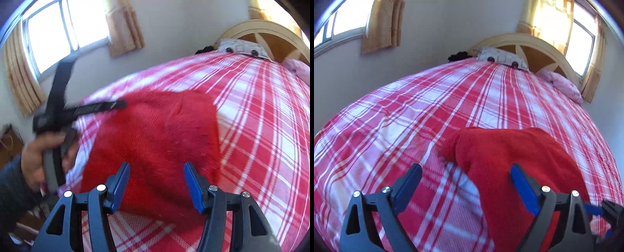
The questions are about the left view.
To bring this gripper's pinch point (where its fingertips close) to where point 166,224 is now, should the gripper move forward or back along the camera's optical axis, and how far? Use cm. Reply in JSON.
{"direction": "back", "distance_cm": 2.3}

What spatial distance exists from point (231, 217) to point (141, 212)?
10.6 centimetres

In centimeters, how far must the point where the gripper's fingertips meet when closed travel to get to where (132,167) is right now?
2.9

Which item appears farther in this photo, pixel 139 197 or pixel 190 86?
pixel 190 86

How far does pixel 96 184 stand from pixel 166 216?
0.09m

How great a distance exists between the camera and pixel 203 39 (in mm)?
1293

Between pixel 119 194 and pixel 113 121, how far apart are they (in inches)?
4.95

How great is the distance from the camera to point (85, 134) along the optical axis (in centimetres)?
26.6

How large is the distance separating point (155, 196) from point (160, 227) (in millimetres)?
41

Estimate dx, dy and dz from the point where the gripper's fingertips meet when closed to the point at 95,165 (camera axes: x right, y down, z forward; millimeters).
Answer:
(-82, 7, 11)

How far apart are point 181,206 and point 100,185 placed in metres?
0.08

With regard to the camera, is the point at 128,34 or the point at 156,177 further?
the point at 128,34

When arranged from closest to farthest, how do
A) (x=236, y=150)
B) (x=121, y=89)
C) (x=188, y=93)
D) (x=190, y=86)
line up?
(x=236, y=150) < (x=188, y=93) < (x=190, y=86) < (x=121, y=89)

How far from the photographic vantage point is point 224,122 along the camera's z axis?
0.657 ft

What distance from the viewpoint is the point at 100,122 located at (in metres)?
0.29

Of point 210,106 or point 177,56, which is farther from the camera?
point 177,56

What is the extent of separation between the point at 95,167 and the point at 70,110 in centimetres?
8.1

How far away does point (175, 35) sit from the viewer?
128.4 centimetres

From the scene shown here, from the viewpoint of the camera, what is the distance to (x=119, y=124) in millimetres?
171

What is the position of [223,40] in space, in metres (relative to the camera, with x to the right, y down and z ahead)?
(0.698, -0.964, 0.814)

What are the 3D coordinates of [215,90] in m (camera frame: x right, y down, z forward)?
(0.170, -0.124, 0.296)

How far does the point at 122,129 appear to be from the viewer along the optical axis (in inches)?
6.44

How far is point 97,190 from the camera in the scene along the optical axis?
6.7 cm

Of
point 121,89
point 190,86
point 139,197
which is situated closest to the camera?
point 139,197

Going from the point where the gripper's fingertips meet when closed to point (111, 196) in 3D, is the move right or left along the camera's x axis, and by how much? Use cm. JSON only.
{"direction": "left", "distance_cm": 3.1}

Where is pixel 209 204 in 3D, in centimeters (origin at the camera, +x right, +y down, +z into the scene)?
(3.4, 4.6, 6.1)

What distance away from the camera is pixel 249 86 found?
0.28 metres
